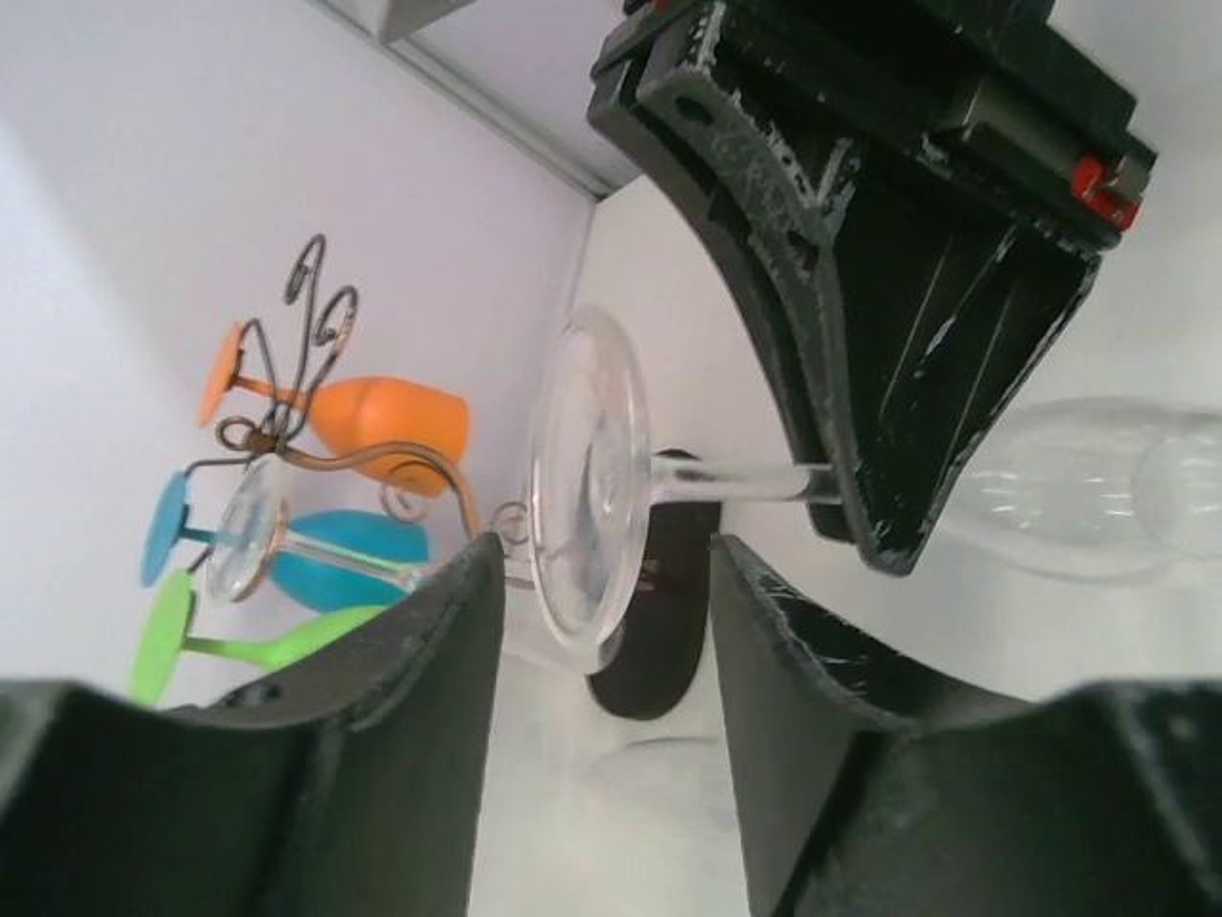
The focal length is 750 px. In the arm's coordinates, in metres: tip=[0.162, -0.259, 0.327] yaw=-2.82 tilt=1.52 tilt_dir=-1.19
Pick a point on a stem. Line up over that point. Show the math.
Stem: at (680, 478)
Where the gripper would land: (1157, 773)
Error right in the image ≈ 0.012 m (measured in the arm's xy plane; from this camera angle, the point appears left of the landing spot)
Error up in the image ≈ 0.016 m
Image right, in the arm's axes = (cos(yaw), sin(yaw)) = (cos(-2.82), sin(-2.82)) = (-0.949, -0.316)
Image up, in the arm's axes = (-sin(yaw), cos(yaw)) = (0.316, -0.949)
Move = error right × image right + error up × image up = 0.012 × (-0.949, -0.316) + 0.016 × (0.316, -0.949) = (-0.006, -0.019) m
New position = tip + move = (0.162, -0.259) + (-0.006, -0.019) = (0.156, -0.278) m
Distance to move = √((-0.006)² + (-0.019)²) = 0.01992 m
Lined up before the move (within 0.02 m)? 0.01992 < 0.02, so yes
